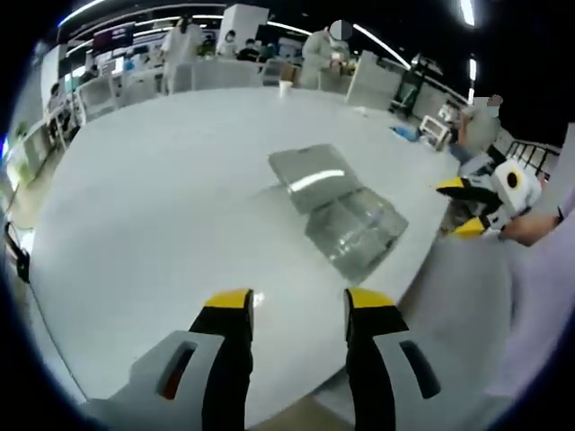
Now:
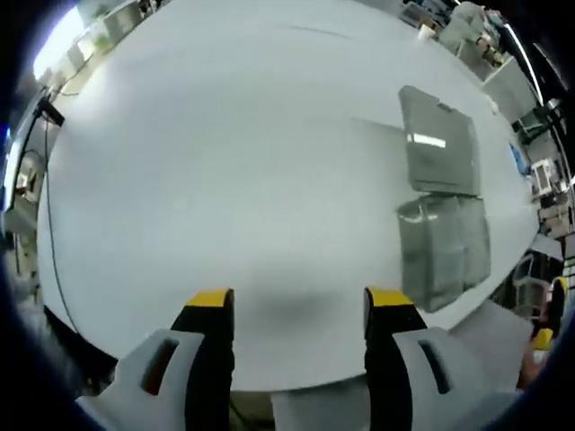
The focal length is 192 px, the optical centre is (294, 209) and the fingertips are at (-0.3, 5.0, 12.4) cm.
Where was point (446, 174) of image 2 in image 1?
[326, 193]
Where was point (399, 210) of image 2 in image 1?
[306, 232]
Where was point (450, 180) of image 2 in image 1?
[331, 194]
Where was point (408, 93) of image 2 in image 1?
[273, 159]
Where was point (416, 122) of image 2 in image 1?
[287, 176]
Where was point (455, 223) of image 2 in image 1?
[350, 215]
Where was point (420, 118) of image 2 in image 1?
[288, 171]
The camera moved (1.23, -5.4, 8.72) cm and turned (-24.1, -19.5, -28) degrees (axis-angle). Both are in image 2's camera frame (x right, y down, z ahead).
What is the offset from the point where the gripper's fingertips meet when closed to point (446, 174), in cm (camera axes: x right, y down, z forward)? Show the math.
Match in image 1: (326, 193)
Lens distortion: too large to triangulate
Depth ≈ 16.6 cm
Right of the camera ≈ 17.3 cm
Down from the camera ≈ -4.0 cm
Offset = (right, down, depth) − fingertips = (17.3, -4.0, 16.6) − (-0.3, 5.0, 12.4) = (17.6, -9.0, 4.2) cm
Between the fingers? no
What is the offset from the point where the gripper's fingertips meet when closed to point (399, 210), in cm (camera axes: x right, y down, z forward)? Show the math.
Match in image 1: (306, 232)
Lens distortion: significant, but it mostly cancels in the depth
Without the rotation = (306, 232) rotated by (24.1, 19.5, 28) degrees = (383, 171)
Disparity in y = 171 − 210 = -39 px
Pixels from centre = 171 − 209 = -38 px
Depth = (focal length × move down − pixels from centre × move ahead) ÷ disparity = (192 × (-5.4) − (-38) × 8.72) ÷ (-39) = (-1036.8 − (-331.36)) ÷ (-39) = -705.44 ÷ (-39) = 18.1 cm
Right of the camera ≈ 11.0 cm
Down from the camera ≈ 0.1 cm
Offset = (right, down, depth) − fingertips = (11.0, 0.1, 18.1) − (-0.3, 5.0, 12.4) = (11.3, -4.9, 5.7) cm
Between the fingers? no
